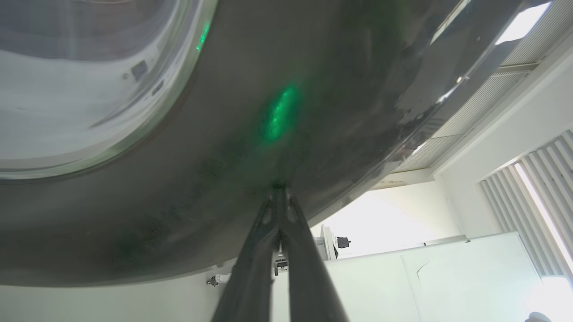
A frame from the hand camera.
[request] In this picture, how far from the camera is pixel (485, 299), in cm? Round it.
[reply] 115 cm
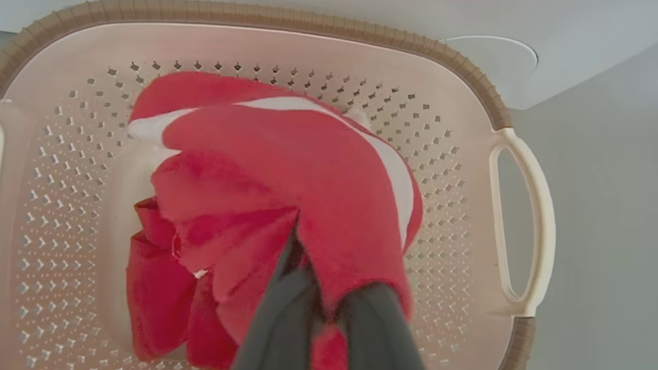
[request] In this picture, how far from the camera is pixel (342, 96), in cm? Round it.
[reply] 29 cm
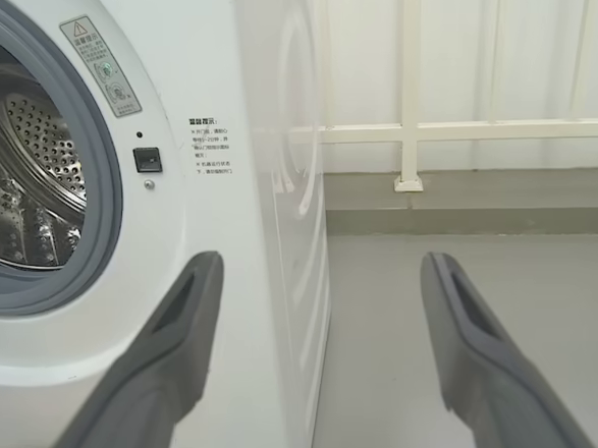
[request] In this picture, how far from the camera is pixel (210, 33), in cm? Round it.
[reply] 36 cm
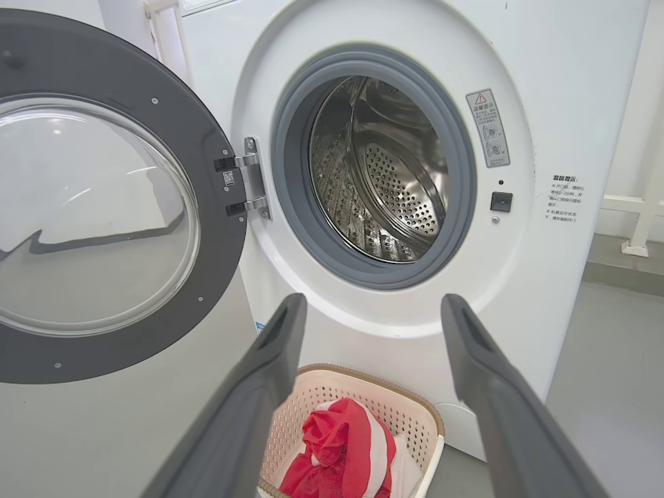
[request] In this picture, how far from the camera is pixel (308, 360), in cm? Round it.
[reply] 72 cm
